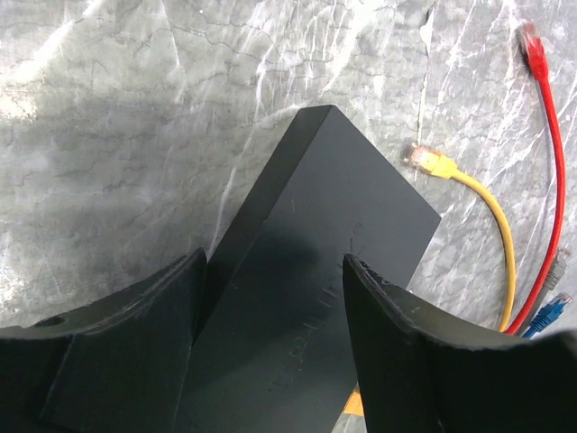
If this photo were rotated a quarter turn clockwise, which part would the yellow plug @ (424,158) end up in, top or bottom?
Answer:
bottom
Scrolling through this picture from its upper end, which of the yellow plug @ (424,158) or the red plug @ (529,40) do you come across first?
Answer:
the red plug
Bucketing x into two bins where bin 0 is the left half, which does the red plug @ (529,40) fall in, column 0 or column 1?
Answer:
column 1
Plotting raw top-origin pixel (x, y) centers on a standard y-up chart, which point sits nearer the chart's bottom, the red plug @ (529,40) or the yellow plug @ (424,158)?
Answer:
the red plug
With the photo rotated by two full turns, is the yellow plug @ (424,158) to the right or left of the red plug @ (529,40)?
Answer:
left
